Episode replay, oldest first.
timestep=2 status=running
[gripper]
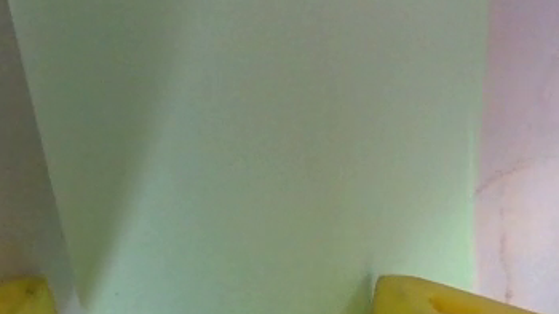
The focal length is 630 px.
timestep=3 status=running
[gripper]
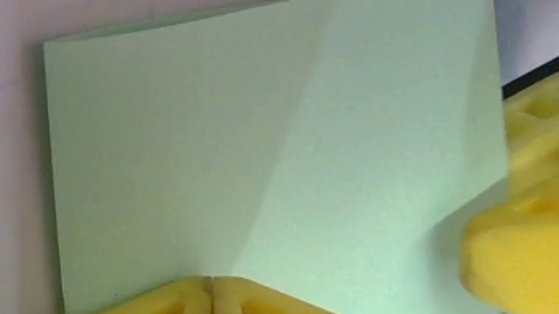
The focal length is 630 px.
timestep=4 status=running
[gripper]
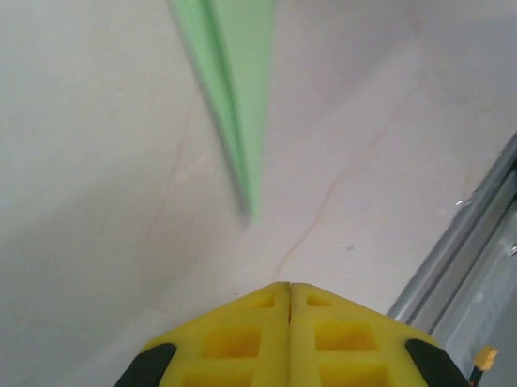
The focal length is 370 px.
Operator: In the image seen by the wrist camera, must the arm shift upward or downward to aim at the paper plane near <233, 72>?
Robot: up
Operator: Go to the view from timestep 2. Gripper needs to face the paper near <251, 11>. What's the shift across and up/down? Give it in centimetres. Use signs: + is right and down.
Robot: [0.6, -3.8]
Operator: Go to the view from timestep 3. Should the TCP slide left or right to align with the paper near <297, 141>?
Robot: right
